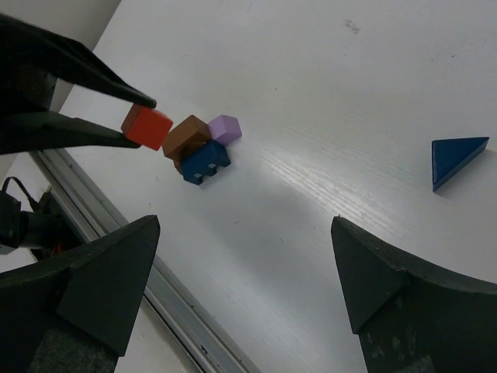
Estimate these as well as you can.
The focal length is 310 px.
nearest fingertip candidate the pale purple block at (225,128) vs the blue triangular block at (453,153): The blue triangular block.
axial distance tip to the brown block at (189,136): 20.7cm.
the notched blue block at (203,163) horizontal side vs hand: Left.
the brown block at (189,136) left-right offset: Left by 7.8cm.
